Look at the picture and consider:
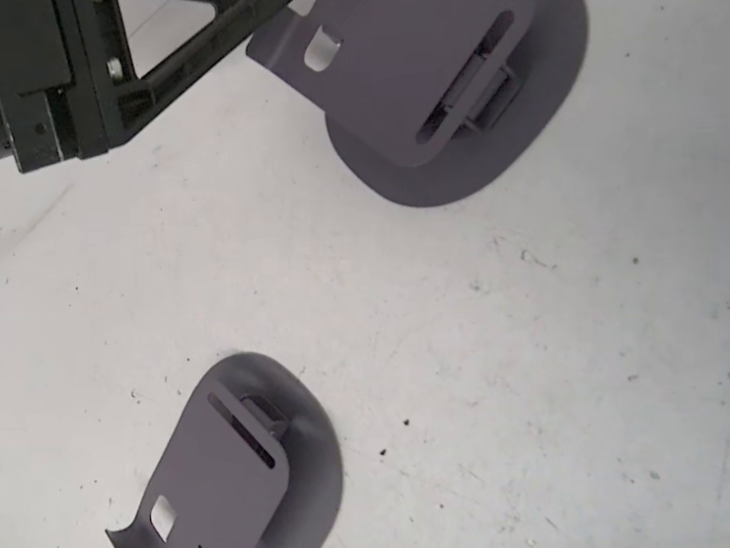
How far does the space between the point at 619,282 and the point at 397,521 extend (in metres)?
0.096

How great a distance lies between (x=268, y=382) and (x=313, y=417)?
2.4 cm

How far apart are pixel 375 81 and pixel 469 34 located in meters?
0.031

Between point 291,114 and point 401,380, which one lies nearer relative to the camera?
point 401,380

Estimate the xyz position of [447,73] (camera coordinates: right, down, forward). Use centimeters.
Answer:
(2.2, -5.7, 22.6)

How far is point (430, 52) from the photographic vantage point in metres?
0.230

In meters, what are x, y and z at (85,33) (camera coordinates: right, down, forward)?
(-0.076, -0.062, 0.170)

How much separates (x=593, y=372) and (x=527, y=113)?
75 mm

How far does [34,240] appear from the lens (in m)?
0.364

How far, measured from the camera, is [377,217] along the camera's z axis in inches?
9.95

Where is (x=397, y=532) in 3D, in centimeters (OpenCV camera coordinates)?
(0.8, 8.1, 23.3)

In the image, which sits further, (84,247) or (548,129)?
(84,247)

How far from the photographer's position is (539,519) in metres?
0.214

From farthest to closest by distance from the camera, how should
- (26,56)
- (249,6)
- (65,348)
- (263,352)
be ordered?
1. (65,348)
2. (263,352)
3. (249,6)
4. (26,56)

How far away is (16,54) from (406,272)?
0.471ft

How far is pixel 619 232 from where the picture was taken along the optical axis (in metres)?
0.216

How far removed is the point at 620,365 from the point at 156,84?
0.491ft

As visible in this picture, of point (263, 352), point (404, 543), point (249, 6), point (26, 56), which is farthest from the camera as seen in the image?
point (263, 352)

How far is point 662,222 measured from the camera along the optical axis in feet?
0.693

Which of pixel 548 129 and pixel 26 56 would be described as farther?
pixel 548 129

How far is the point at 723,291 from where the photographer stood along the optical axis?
20.3 centimetres

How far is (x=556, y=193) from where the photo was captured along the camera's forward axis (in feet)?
0.739

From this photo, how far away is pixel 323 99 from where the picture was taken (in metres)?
0.248
